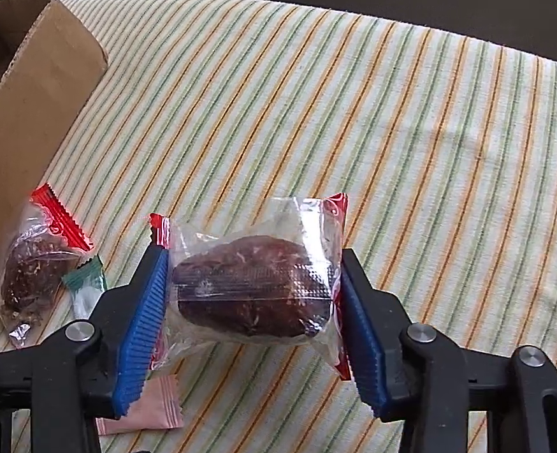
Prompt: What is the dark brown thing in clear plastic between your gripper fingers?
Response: It looks like a packaged snack, perhaps a small brown cake, in a clear wrapper with red edges.

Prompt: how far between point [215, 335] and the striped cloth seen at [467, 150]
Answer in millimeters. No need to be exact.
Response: 115

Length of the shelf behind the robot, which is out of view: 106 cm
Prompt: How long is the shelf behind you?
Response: The shelf behind you is 106 cm long.

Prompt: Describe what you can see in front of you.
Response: Your two dark gripper fingers are on either side of a brown item in a clear wrapper, above a striped cloth. Other small packets lie on the left, and part of a brown cardboard-like object is at the upper left. A dark area runs along the top beyond the cloth.

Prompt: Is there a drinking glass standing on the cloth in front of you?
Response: No, there is no drinking glass in view.

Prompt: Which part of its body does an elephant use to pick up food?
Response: Its trunk

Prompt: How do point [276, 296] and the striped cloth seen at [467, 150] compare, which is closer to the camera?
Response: point [276, 296]

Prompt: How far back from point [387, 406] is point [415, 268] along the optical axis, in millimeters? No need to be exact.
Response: 66

